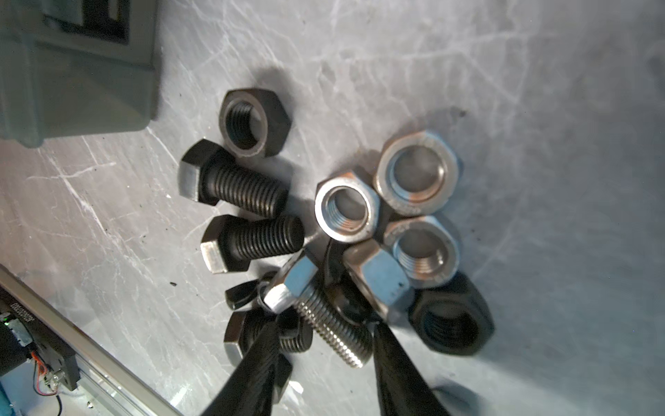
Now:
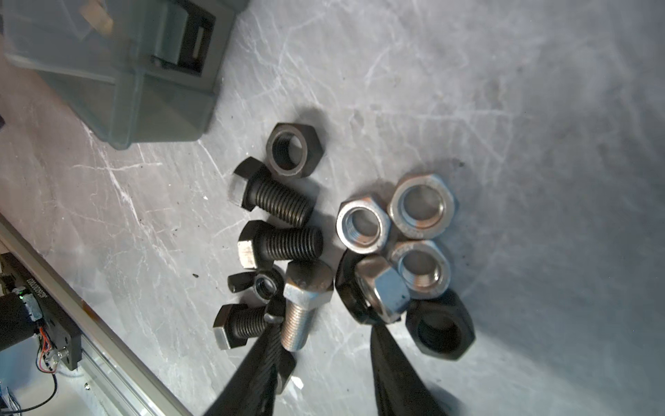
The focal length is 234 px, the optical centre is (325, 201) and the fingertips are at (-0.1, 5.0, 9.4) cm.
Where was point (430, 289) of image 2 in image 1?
[435, 276]
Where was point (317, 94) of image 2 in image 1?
[274, 49]
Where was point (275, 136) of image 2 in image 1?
[227, 107]
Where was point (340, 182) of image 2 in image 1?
[315, 158]
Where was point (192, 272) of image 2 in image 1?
[169, 280]
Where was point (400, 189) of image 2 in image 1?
[387, 155]
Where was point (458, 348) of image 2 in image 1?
[473, 340]
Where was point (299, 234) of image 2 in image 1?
[272, 226]
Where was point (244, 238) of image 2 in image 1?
[208, 238]
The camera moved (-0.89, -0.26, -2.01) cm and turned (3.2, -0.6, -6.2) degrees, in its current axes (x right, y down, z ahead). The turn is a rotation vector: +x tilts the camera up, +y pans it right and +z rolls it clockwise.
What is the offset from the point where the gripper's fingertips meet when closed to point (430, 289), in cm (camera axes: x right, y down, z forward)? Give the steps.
In image 1: (435, 276)
Lens distortion: small, but non-square pixels can throw off triangulation
Estimated depth ≈ 9.4 cm
Right of the camera ≈ 4.2 cm
Down from the camera ≈ 3.3 cm
From the fingertips = (right, down, depth) − fingertips = (4.2, 3.3, 9.4) − (-0.1, 5.0, 9.4) = (4.3, -1.7, 0.0) cm
Between the fingers? maybe
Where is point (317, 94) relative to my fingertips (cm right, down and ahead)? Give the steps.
In image 1: (274, 49)
Lens distortion: small
Without the rotation = (274, 49) rotated by (-3.2, 0.6, 6.2) degrees = (294, 63)
Disparity in y = 63 − 94 = -31 px
Pixels from centre = 63 − 201 = -138 px
Depth = (focal length × move down − pixels from centre × move ahead) ÷ disparity = (234 × (-0.26) − (-138) × (-2.01)) ÷ (-31) = (-60.84 − 277.38) ÷ (-31) = -338.22 ÷ (-31) = 10.9 cm
Right of the camera ≈ -0.3 cm
Down from the camera ≈ -4.7 cm
From the fingertips = (right, down, depth) − fingertips = (-0.3, -4.7, 10.9) − (-0.1, 5.0, 9.4) = (-0.2, -9.7, 1.5) cm
Between the fingers? no
